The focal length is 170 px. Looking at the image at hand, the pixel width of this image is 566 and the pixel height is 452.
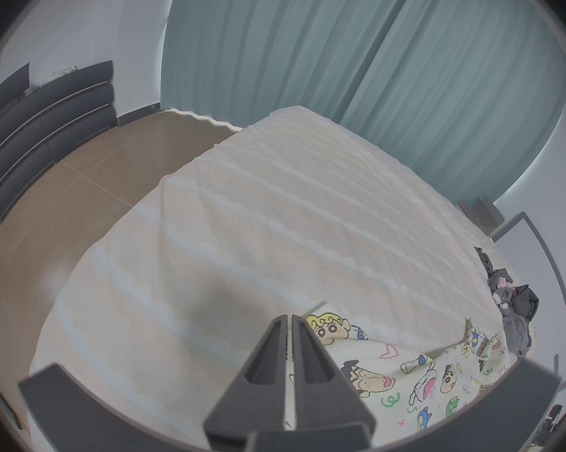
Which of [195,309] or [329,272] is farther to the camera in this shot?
[329,272]

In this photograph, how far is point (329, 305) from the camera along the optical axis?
0.17 m

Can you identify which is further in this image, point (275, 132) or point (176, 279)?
point (275, 132)

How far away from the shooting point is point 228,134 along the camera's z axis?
1282 millimetres

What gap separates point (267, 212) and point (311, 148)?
300 millimetres

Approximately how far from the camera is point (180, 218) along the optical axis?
0.18 meters

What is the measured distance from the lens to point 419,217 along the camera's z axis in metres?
0.42

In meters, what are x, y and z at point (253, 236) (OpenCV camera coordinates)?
(-0.036, 0.013, 0.203)

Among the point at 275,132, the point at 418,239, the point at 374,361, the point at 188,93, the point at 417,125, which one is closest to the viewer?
the point at 374,361

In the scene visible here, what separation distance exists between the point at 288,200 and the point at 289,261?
10.9cm

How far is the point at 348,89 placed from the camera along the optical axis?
855 millimetres

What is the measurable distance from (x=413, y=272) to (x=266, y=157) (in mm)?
367

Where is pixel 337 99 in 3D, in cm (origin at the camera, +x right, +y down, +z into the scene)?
(34.8, -83.4, 92.4)

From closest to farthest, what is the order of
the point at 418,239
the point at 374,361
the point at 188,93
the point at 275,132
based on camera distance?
the point at 374,361
the point at 418,239
the point at 275,132
the point at 188,93

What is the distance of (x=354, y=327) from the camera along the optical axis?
159 millimetres

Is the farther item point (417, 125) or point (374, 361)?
point (417, 125)

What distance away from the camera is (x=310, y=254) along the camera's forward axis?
0.21m

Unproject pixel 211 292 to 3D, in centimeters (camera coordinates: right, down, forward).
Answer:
(-6.9, 6.3, 14.8)

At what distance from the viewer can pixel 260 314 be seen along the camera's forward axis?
0.15 meters

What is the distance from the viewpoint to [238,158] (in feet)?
0.99

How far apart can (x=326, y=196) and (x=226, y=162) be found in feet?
0.63

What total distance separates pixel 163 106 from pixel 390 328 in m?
2.19

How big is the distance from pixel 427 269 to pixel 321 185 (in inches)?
11.37
